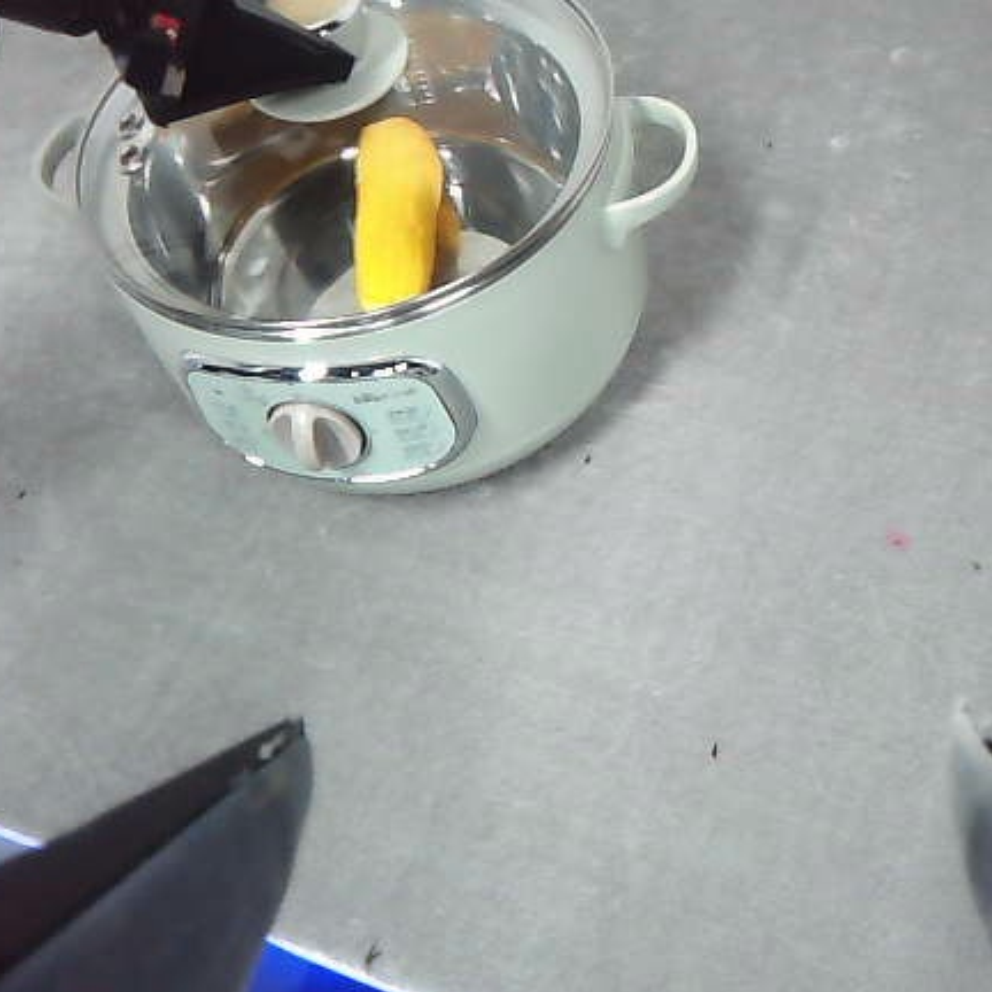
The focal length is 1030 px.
Would the gripper fingertips be able to reach the pot @ (563, 322) by moving at most 15 cm in a straight line? Return JSON. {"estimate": false}
To line up with the yellow corn @ (403, 212), should the gripper head left or head right? Return JSON. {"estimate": "left"}
The gripper should steer clear of the yellow corn @ (403, 212). Does that mean moving down or up in the image? Return JSON. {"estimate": "down"}
